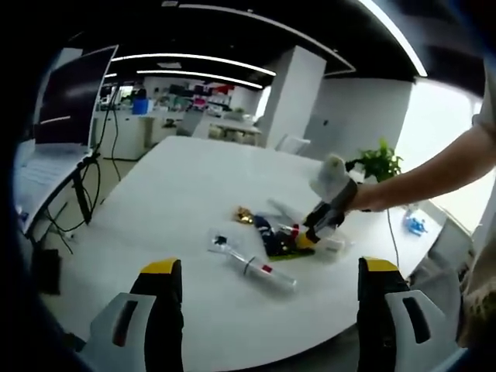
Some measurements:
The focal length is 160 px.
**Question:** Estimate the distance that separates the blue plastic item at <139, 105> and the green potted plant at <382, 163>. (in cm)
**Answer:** Roughly 301.4 cm

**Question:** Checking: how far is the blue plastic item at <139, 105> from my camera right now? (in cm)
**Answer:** Roughly 169.3 cm

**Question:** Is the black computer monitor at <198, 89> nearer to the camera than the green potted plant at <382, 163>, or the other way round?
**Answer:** The green potted plant

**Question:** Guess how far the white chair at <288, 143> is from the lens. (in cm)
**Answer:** Roughly 133.6 cm

